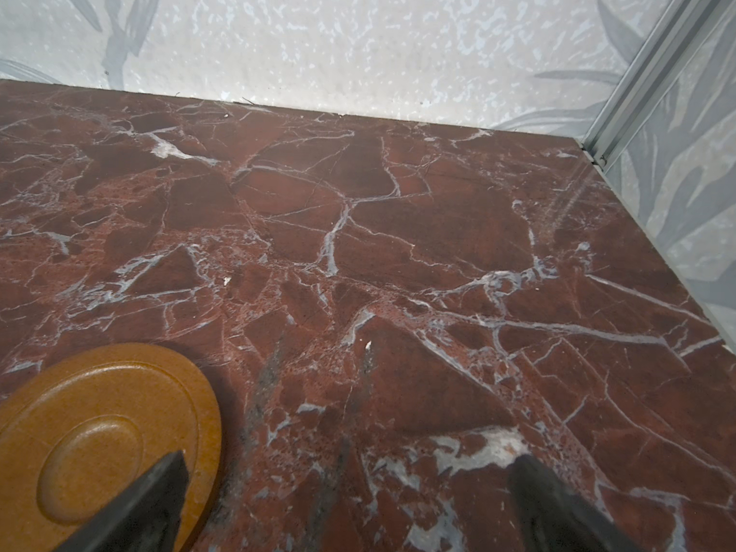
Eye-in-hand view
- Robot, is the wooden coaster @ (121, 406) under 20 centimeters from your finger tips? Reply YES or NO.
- YES
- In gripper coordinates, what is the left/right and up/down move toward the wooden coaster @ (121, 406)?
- 10.5 centimeters to the left and 3.4 centimeters down
